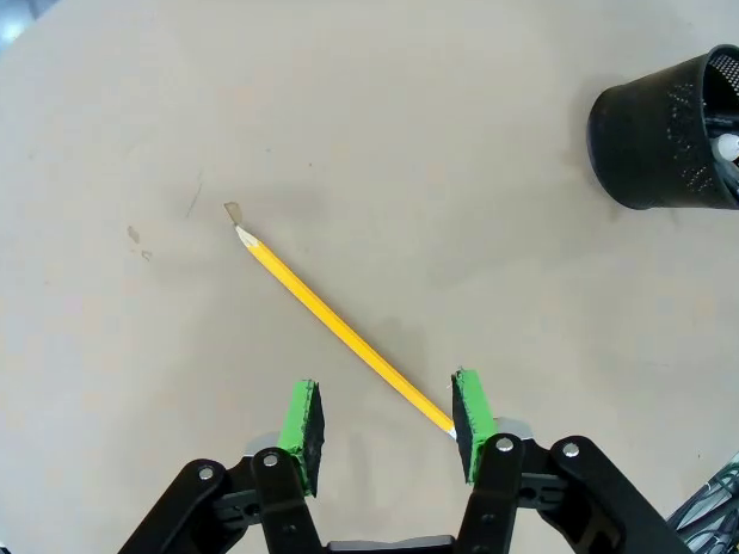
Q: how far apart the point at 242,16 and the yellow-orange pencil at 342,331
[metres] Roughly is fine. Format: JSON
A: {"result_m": 0.18}
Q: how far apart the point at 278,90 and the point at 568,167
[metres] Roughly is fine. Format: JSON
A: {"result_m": 0.17}
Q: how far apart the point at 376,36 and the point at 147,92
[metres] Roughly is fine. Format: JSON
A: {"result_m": 0.13}
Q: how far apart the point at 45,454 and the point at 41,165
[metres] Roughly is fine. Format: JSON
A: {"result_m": 0.19}
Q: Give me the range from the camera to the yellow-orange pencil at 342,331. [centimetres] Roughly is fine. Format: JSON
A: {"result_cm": 23}
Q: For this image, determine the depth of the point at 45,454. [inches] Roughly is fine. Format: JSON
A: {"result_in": 9}
